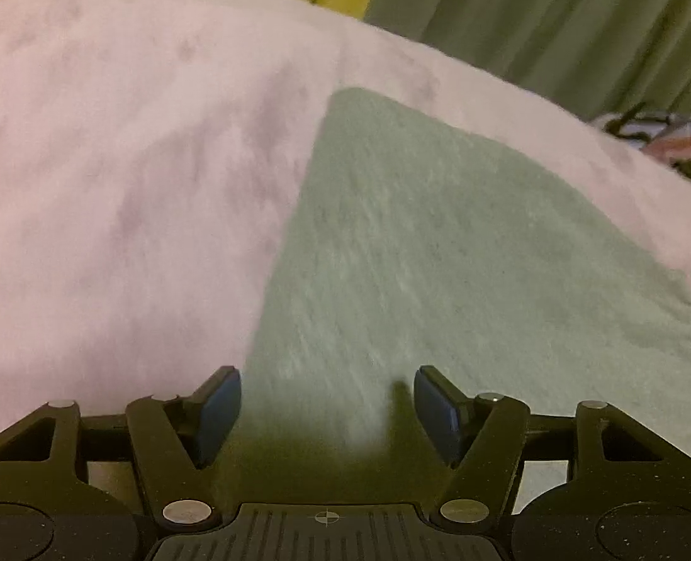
Operator: Tell me how far into the scene the spot at pixel (180, 242) sits, measured from the camera.
Robot: roughly 23.4 cm
Operator: From the camera, how far is the pink blanket seen at (41, 161)?
Robot: roughly 22.7 cm
Operator: Need depth of the gray pants seen at (450, 249) from the camera.
Robot: roughly 24.2 cm
Operator: How far does the spot at pixel (46, 38) lie from the point of view of this shot?
Robot: roughly 28.0 cm
Operator: the depth at the spot at pixel (610, 164)?
Robot: roughly 48.0 cm
Operator: If I'm looking through this camera, how far away is the spot at pixel (605, 413)?
Robot: roughly 8.9 cm
